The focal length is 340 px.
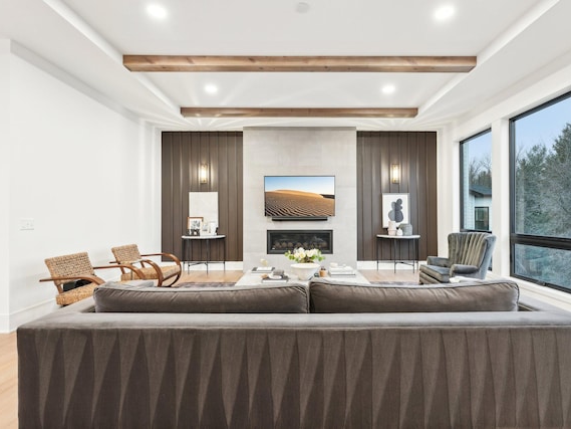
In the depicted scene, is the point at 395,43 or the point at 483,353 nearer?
the point at 483,353

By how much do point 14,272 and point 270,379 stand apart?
330 centimetres

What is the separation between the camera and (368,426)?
1405 millimetres

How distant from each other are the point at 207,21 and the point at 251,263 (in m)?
4.28

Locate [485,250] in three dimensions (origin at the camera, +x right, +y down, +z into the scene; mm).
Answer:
(2370, 428, 3937)

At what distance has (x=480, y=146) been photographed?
5604mm

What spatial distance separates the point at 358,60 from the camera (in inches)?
152

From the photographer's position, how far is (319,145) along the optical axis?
21.3 ft

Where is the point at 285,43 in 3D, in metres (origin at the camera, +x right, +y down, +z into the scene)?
(0.00, -1.80, 3.59)

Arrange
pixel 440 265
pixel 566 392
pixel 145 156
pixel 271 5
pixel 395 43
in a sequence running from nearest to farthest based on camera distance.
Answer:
1. pixel 566 392
2. pixel 271 5
3. pixel 395 43
4. pixel 440 265
5. pixel 145 156

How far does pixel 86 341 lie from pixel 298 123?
209 inches

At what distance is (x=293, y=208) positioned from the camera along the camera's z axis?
21.2ft

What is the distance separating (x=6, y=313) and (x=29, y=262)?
52cm

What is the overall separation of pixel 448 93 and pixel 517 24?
1527 mm

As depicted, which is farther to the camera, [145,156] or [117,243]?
[145,156]

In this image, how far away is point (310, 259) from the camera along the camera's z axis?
3859mm

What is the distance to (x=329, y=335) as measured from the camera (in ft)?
4.66

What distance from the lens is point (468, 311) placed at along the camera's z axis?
1.56 meters

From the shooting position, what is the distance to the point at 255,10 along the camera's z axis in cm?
302

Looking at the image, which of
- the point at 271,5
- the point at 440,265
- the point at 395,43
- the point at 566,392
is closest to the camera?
the point at 566,392

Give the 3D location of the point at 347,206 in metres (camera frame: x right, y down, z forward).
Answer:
(1.20, -0.15, 6.50)

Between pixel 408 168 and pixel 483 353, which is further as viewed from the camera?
pixel 408 168

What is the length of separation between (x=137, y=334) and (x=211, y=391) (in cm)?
39
